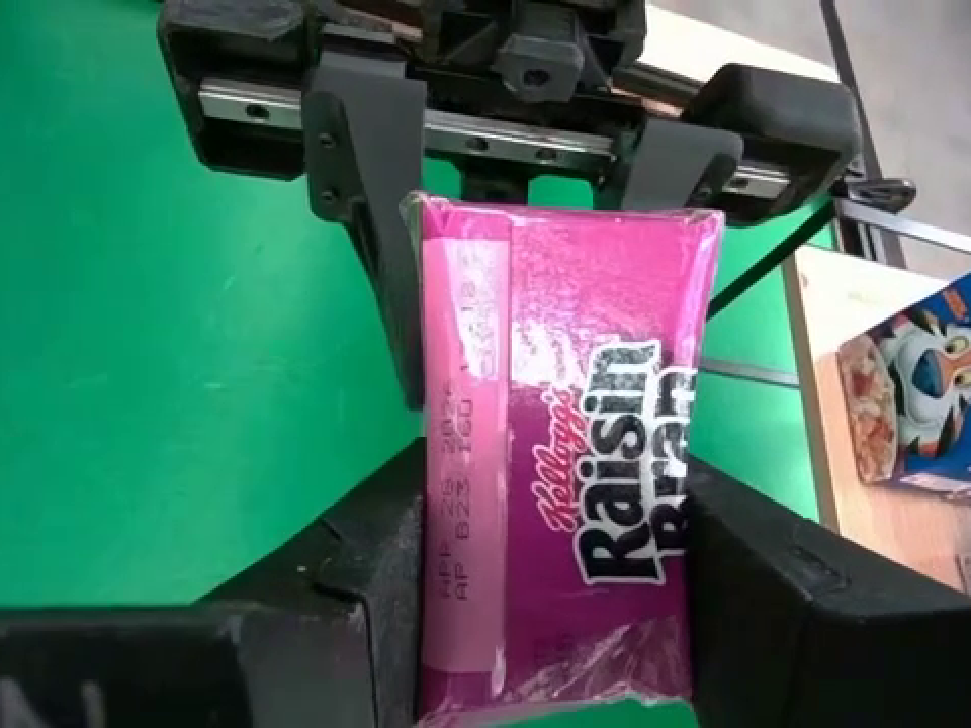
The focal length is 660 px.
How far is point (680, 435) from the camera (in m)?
0.086
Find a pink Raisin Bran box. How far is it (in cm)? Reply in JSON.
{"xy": [565, 292], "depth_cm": 8.5}
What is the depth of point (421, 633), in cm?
8.4
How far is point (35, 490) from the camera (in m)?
0.327
